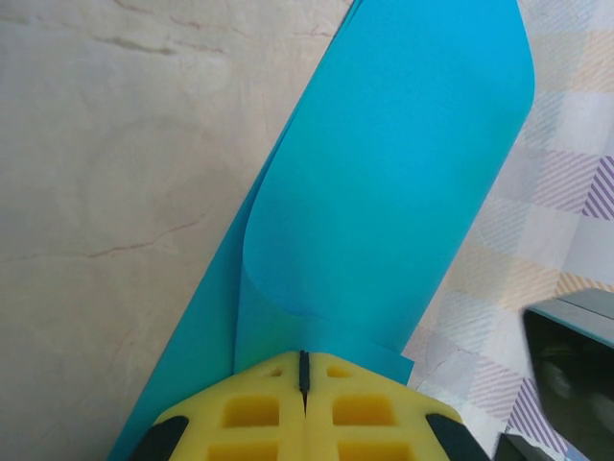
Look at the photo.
Operator: Is the separation between the surface at (354,31) and the camera under 4 centimetres? True or false?
Robot: false
Operator: Is the separation between the surface at (441,135) and the camera under 6.8 centimetres? True or false?
Robot: false
Operator: Is the separation between the surface at (309,78) and the camera under 14 centimetres? True or false?
Robot: true
Operator: Is the separation between the surface at (162,434) and the camera under 10 centimetres? True or false?
Robot: true
Operator: Is the separation between the surface at (557,256) and the camera under 95 centimetres? True or false?
Robot: true
